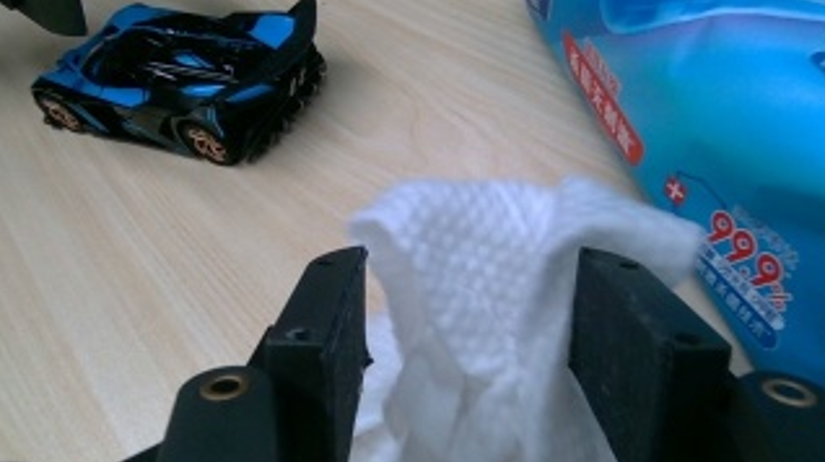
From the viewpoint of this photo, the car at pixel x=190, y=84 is 8.4 inches away.
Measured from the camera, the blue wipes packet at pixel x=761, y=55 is 4.5 inches away.
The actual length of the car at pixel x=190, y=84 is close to 5.1 inches.
